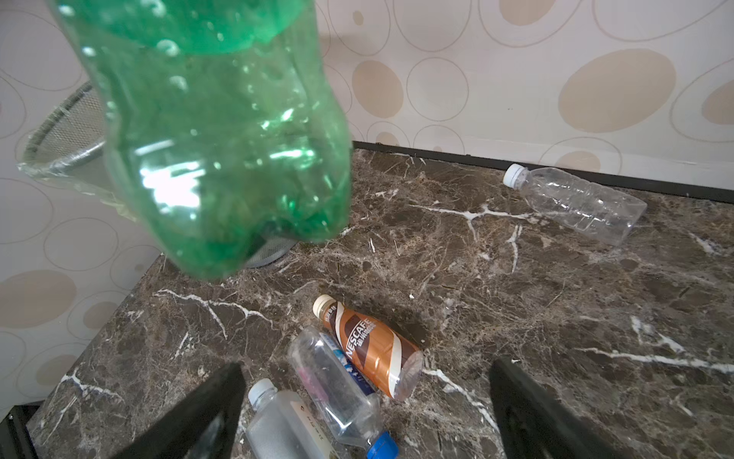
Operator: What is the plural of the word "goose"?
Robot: Geese
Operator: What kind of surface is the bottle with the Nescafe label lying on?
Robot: A dark marble-patterned surface
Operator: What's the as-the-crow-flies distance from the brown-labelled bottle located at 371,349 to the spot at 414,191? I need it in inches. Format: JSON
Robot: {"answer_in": 10.4}
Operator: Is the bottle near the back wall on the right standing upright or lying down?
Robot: Lying down
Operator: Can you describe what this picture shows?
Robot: Several plastic bottles lie on a brown marble-look surface in front of a wall with an oval pattern, with a green bottle close to the camera and a mesh container behind it.
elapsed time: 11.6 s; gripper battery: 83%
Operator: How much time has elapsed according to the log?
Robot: The elapsed time is 11.6 seconds.
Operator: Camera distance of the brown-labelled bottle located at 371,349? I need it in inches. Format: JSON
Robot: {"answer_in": 11.4}
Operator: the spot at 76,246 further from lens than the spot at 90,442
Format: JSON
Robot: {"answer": true}
